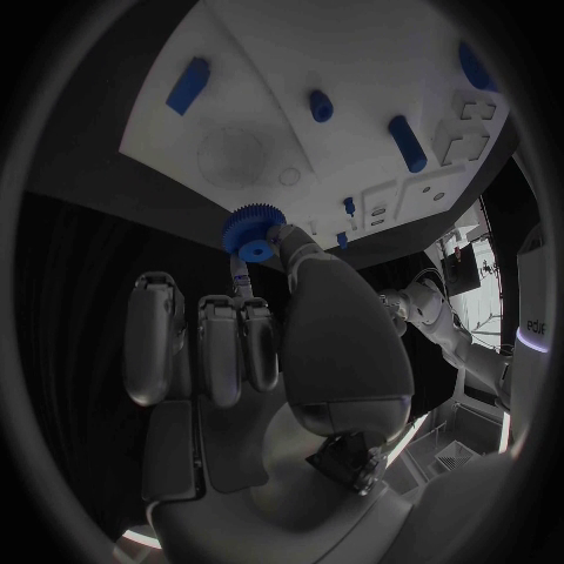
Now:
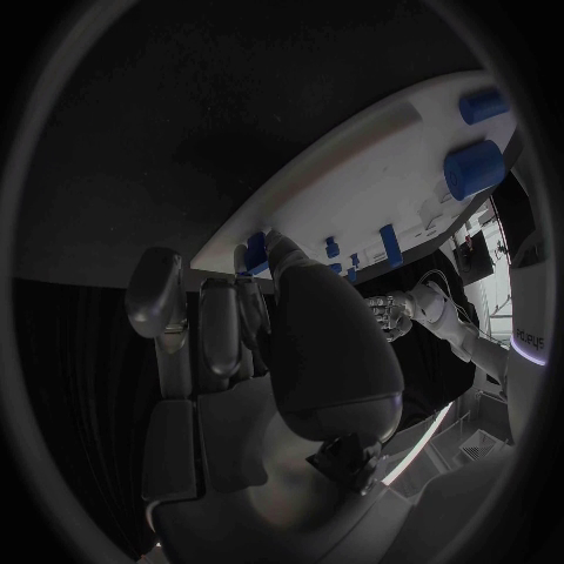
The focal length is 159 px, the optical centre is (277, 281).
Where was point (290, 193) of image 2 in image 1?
moved
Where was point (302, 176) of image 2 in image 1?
moved
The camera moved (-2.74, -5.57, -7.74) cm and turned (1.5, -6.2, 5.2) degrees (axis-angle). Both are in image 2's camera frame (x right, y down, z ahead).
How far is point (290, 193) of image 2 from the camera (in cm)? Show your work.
Match in image 1: it moved, so can't triangulate
Estimated depth: about 9.7 cm
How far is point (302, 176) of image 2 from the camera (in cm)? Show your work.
Match in image 1: it moved, so can't triangulate
Estimated depth: about 9.2 cm
